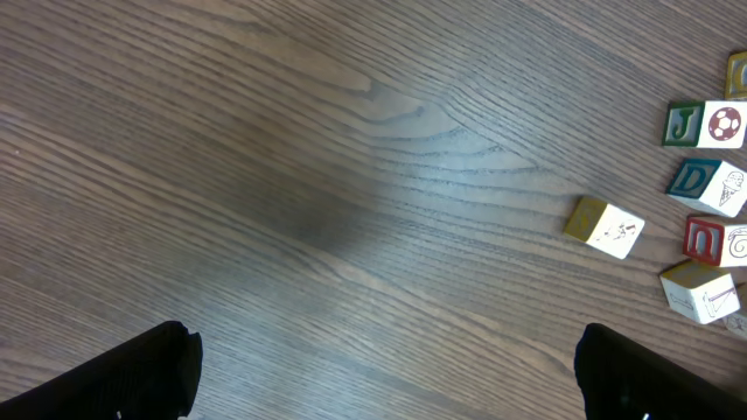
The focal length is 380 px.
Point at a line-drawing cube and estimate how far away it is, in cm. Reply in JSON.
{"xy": [706, 186], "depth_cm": 25.1}
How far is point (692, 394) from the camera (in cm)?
6.2
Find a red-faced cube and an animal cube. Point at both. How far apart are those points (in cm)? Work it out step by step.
Red-faced cube: pixel (714, 233), depth ≈ 26.4 cm
Animal cube: pixel (602, 225), depth ≈ 25.0 cm
Gap across the image ≈ 8.9 cm
Depth gap = 26.4 − 25.0 = 1.4 cm
Straight-line distance = √(gap across the image² + depth gap²) = √(8.9² + 1.4²) = 9.0 cm
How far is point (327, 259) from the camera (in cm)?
27.5
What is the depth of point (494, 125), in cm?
26.5
